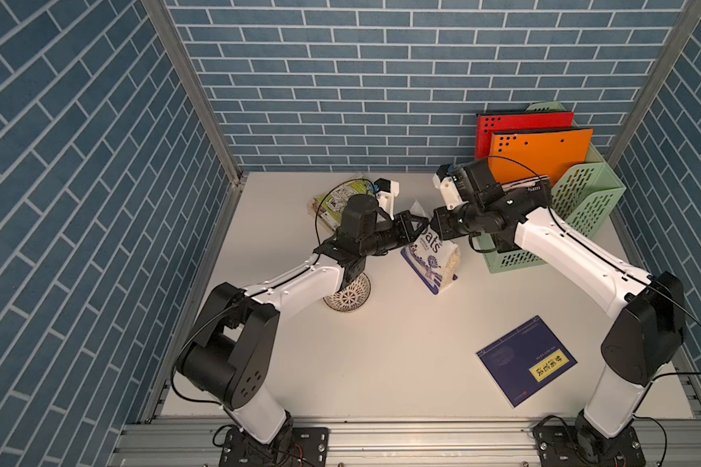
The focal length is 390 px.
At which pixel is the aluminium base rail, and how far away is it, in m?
(359, 450), 0.762 m
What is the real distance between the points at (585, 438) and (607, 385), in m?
0.151
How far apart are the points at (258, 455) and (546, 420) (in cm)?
54.4
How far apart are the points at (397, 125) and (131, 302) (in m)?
0.764
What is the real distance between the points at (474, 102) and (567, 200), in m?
0.359
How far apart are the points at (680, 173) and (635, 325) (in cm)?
66.5
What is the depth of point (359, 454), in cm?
75.7
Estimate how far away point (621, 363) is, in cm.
50.6
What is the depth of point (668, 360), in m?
0.503
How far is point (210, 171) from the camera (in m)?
1.129
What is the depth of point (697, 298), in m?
0.883
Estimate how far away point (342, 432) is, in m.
0.785
